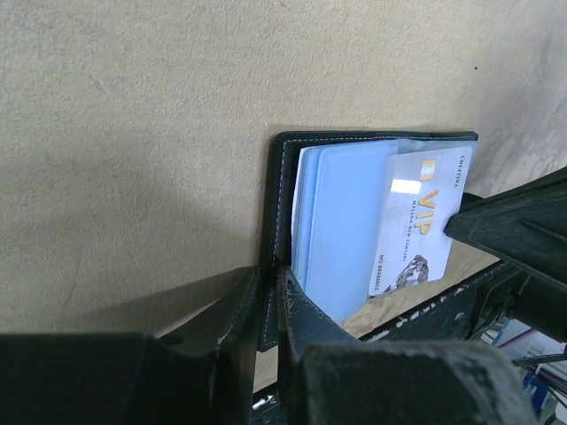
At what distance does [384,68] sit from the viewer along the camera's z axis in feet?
0.499

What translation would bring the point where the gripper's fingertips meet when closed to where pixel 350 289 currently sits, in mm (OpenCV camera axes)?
(41, 14, 32)

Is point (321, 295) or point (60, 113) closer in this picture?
point (60, 113)

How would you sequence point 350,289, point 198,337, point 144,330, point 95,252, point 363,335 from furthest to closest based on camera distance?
point 363,335, point 350,289, point 144,330, point 95,252, point 198,337

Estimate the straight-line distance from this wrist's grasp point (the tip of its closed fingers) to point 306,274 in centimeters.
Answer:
1.7

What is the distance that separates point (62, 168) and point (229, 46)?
61mm

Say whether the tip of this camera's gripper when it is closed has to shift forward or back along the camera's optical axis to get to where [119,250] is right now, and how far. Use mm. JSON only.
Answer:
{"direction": "back", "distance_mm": 37}

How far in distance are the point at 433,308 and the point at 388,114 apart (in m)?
0.193

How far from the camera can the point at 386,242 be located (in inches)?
7.31

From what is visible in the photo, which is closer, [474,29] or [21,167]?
[21,167]

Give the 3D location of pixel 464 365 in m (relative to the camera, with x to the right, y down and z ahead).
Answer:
(0.016, 0.014, 0.031)

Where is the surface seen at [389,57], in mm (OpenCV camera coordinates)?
(45, -70, 152)

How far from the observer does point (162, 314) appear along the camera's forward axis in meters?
0.130

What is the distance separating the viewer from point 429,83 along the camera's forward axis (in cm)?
17.6

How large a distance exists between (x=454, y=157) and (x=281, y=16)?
0.134 meters

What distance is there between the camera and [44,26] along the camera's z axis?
0.080m

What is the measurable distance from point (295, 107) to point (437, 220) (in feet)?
0.392

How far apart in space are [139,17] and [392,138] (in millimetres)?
119

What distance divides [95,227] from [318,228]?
3.28 inches

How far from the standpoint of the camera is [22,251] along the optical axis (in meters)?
0.094

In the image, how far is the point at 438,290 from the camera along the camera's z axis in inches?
11.47

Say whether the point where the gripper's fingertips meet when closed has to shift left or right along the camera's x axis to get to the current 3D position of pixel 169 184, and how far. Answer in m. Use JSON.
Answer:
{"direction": "left", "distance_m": 0.031}

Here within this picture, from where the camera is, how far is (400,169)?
0.559 feet

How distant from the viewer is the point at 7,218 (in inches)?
3.52

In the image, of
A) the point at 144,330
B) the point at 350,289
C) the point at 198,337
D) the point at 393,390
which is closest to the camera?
the point at 393,390

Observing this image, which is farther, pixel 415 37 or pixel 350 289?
pixel 350 289

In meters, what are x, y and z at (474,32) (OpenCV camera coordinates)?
(0.100, -0.099, 0.183)
